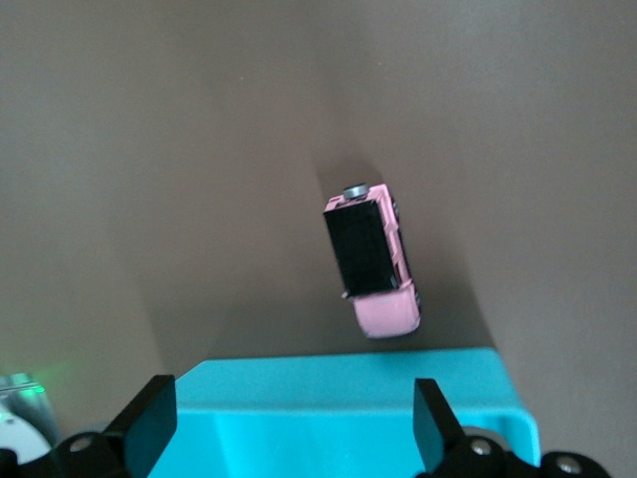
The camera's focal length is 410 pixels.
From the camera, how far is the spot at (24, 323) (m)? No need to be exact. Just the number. 0.41
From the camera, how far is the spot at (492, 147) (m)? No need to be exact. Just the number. 0.25
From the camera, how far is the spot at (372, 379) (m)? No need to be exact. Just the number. 0.27
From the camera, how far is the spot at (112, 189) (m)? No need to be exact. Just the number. 0.34
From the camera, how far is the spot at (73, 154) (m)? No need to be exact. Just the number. 0.35
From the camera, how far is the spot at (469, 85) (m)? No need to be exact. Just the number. 0.25
